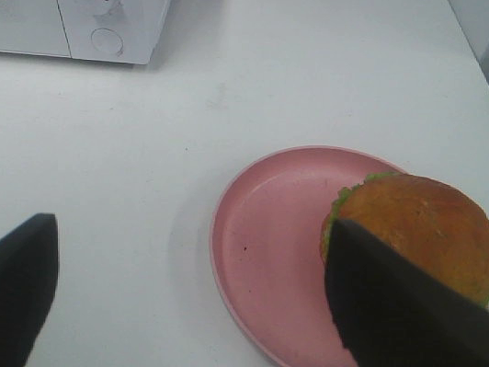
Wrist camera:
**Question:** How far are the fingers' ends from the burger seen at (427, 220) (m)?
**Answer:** 0.228

